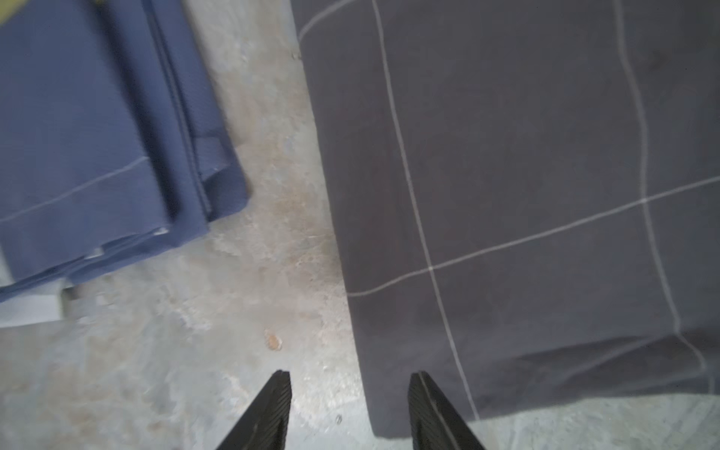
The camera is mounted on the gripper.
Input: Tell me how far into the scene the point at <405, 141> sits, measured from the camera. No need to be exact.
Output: approx. 11 cm
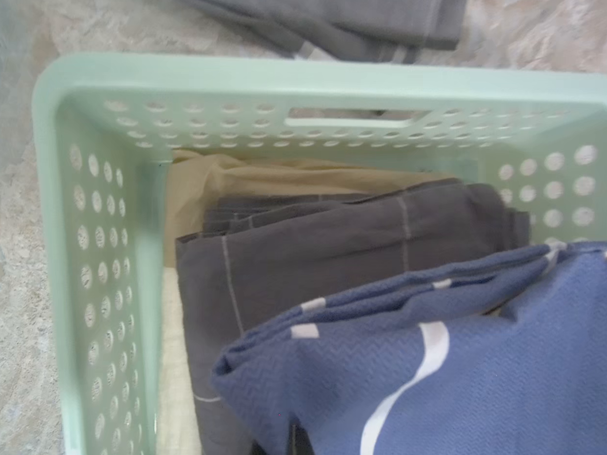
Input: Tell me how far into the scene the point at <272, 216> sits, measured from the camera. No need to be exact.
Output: approx. 15 cm
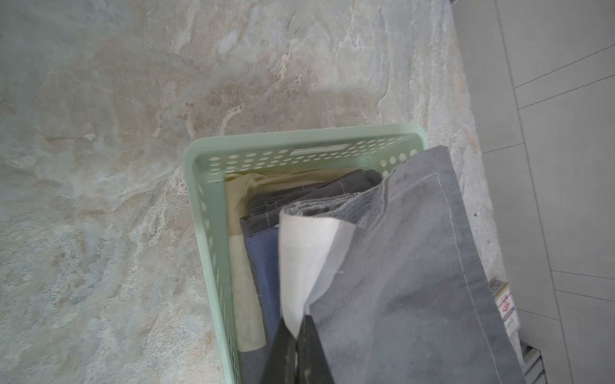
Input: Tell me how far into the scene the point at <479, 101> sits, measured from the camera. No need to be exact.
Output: approx. 43 cm
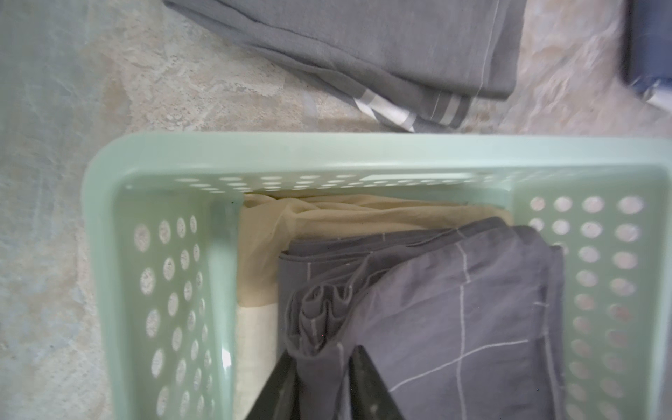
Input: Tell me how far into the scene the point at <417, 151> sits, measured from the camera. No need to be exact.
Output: approx. 9 cm
